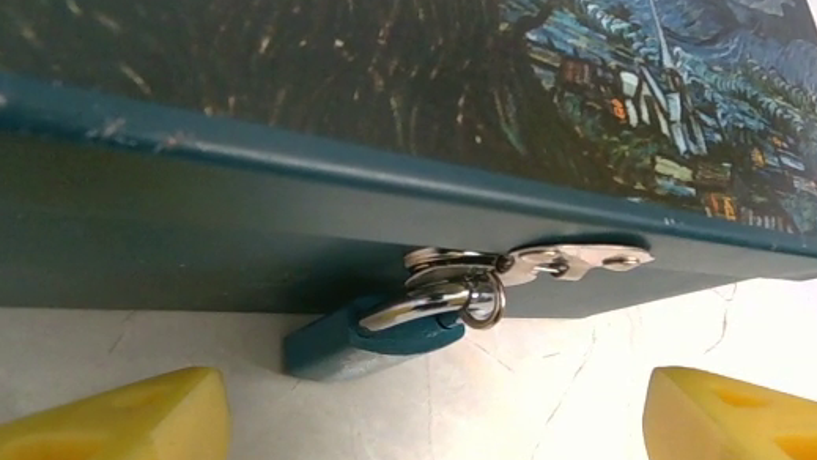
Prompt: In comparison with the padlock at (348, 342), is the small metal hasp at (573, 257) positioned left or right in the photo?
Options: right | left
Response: right

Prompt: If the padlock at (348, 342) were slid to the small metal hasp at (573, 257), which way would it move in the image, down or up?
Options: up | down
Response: up

